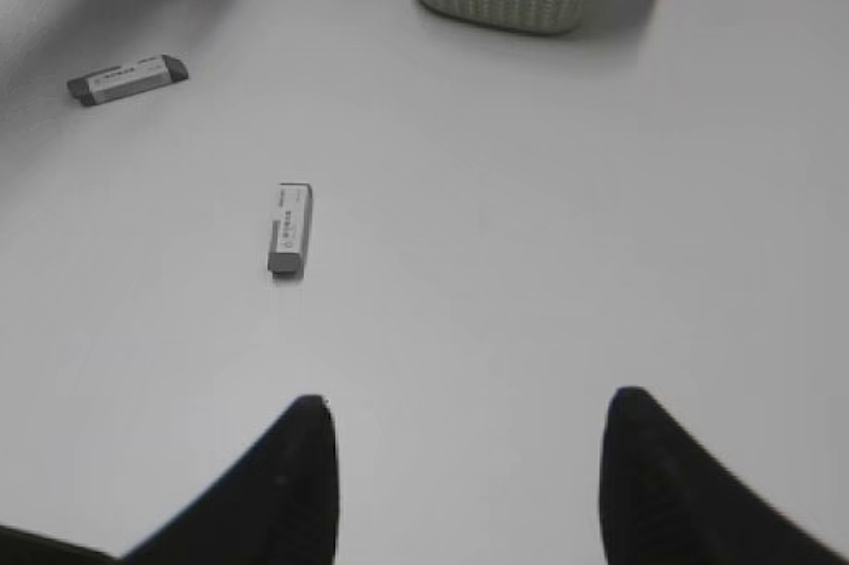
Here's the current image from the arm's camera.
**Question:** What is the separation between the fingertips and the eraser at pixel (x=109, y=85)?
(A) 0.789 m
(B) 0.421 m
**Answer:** B

